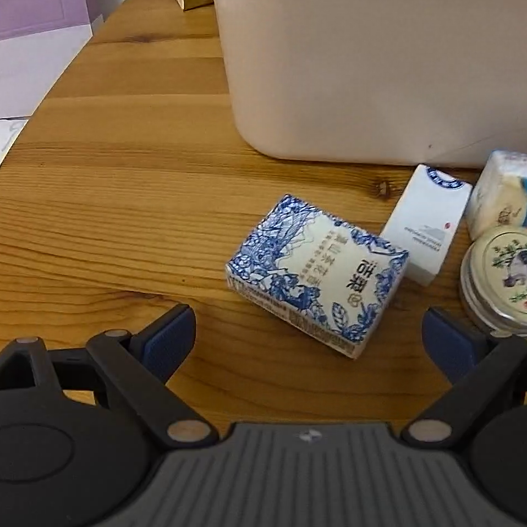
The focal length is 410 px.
the blue-and-white patterned cardboard box physical width	0.06 m
distance from the blue-and-white patterned cardboard box at column 317, row 275 to the round wooden table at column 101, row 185	0.14 m
